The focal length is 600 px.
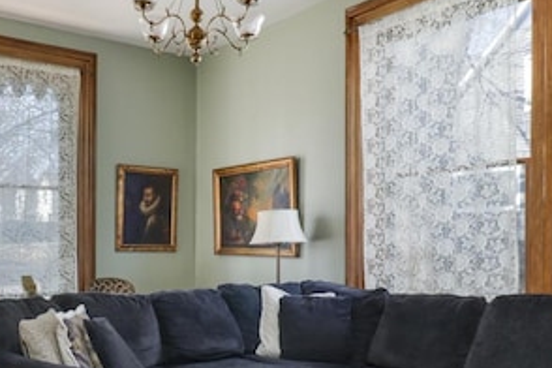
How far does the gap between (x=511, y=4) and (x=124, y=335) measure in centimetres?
297

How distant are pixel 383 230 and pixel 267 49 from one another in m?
2.12

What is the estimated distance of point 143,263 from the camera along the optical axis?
589 centimetres

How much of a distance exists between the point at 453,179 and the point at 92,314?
2.42m

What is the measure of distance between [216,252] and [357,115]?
2.05 m

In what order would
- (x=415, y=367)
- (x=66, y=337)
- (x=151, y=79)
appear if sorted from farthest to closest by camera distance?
(x=151, y=79), (x=415, y=367), (x=66, y=337)

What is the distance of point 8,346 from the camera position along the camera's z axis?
2.60m

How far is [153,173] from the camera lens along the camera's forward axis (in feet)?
19.7

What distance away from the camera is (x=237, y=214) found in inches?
226

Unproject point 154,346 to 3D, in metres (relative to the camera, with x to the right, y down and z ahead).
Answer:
(-0.72, 0.96, 3.42)

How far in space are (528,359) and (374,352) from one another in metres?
0.89

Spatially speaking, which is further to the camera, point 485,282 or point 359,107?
point 359,107

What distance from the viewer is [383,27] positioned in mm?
4647

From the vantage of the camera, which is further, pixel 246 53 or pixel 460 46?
pixel 246 53

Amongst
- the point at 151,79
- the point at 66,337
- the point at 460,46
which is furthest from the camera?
the point at 151,79

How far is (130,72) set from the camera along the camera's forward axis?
601 centimetres

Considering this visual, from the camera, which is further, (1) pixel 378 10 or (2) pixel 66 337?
(1) pixel 378 10

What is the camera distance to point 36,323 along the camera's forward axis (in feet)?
8.56

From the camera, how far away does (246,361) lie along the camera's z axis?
3.64 m

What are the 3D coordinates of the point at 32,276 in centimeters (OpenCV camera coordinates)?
(-218, 82, 508)

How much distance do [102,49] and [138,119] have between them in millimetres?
729

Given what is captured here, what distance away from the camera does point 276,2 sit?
5.21 metres

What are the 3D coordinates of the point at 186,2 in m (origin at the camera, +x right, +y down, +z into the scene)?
(-0.76, -1.46, 5.11)
